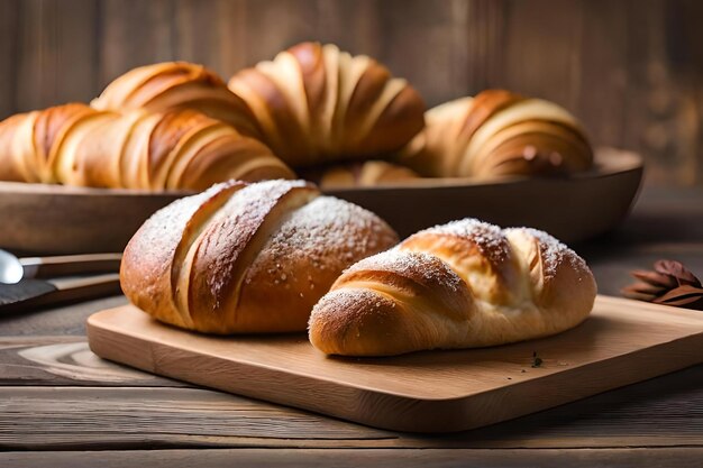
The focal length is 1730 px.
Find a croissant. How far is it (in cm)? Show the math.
Location: (455, 293)
Opposite edges: (311, 315), (590, 271)
Size in the image = √((590 − 311)² + (315 − 271)²) = 282 px
True size ≈ 14.0 cm
Distance from the camera = focal length × true size ÷ size in the image = 1730 × 14.0 ÷ 282 = 85.9 cm
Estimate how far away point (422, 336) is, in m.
0.838
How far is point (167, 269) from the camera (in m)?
0.914
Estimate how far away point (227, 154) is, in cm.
117.8
